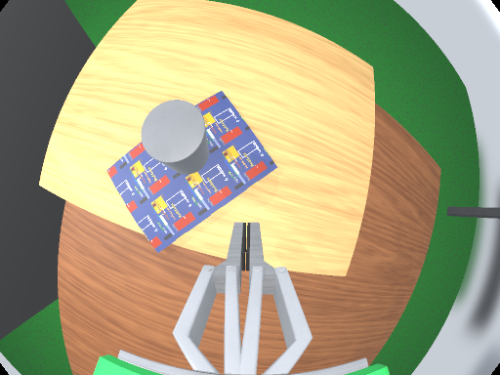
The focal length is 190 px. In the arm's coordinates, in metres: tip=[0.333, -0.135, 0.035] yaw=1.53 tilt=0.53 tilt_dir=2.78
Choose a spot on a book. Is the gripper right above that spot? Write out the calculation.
Book: at (199, 191)
Going straight down, the gripper lands at: (238, 221)
Error right in the image ≈ -0.046 m
Error up in the image ≈ 0.035 m
Image right, in the arm's axes = (cos(yaw), sin(yaw)) = (cos(1.53), sin(1.53)) = (0.041, 0.999)
Image up, in the arm's axes = (-sin(yaw), cos(yaw)) = (-0.999, 0.041)
Move = error right × image right + error up × image up = -0.046 × (0.041, 0.999) + 0.035 × (-0.999, 0.041) = (-0.037, -0.045) m
New position = tip + move = (0.333, -0.135) + (-0.037, -0.045) = (0.296, -0.180) m
Distance to move = √((-0.037)² + (-0.045)²) = 0.058 m
Lined up (within 0.02 m)? 0.058 ≥ 0.02, so no
